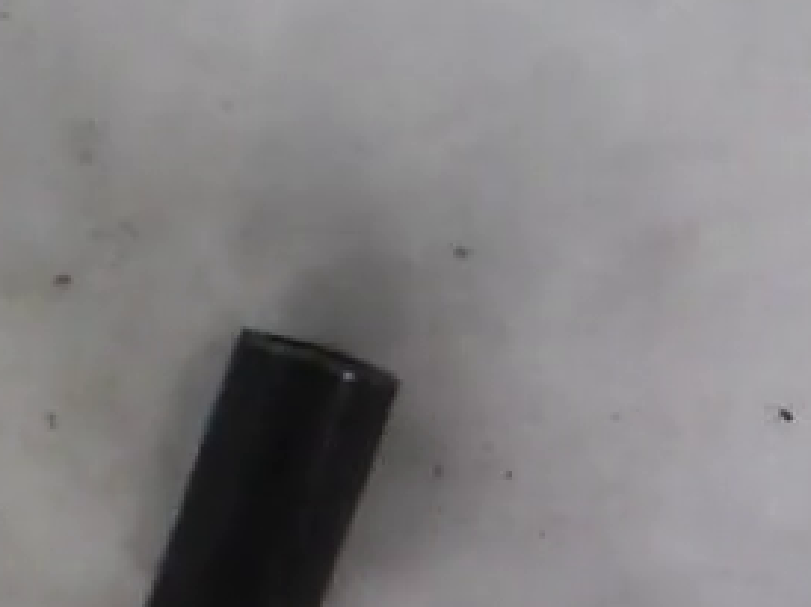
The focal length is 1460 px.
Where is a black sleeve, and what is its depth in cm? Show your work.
Pixel: (273, 504)
Opposite edges: (187, 481), (344, 535)
Span in pixels = √((344 − 187)² + (535 − 481)²) = 166 px
Real span ≈ 1.7 cm
Distance from the camera = focal length × real span ÷ span in pixels = 1460 × 1.7 ÷ 166 = 15.0 cm
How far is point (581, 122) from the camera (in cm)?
14.8
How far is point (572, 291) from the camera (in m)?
0.149
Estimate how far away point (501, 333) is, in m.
0.151
